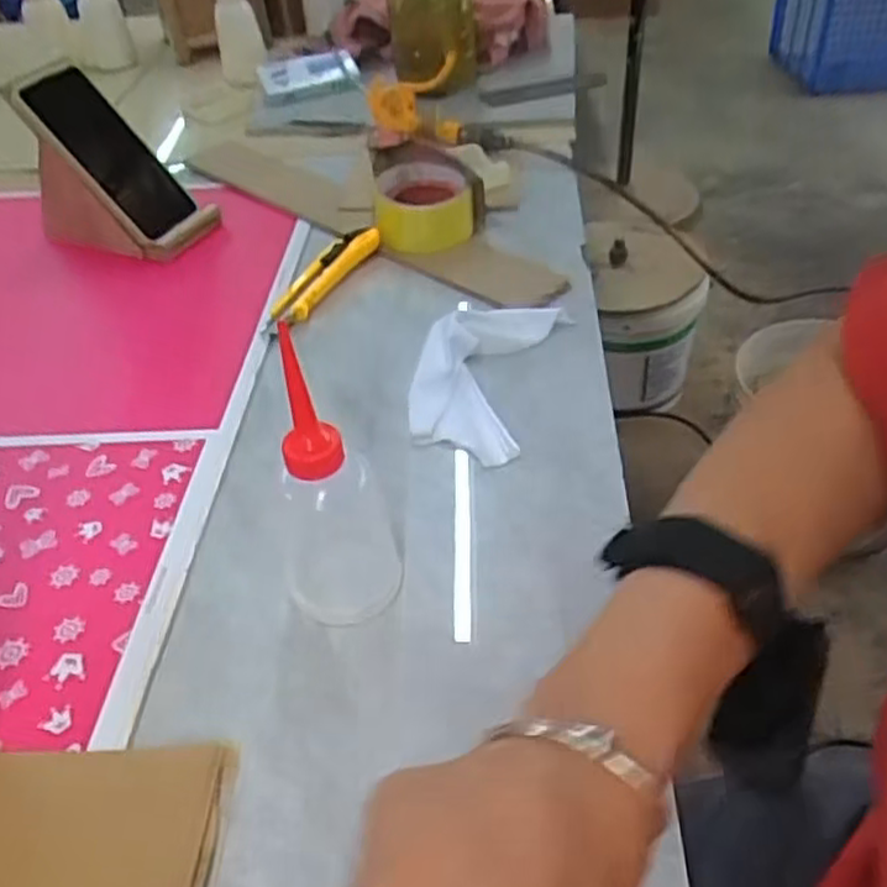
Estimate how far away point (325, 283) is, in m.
0.712
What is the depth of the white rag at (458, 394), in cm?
61.5
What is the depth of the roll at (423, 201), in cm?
78.0
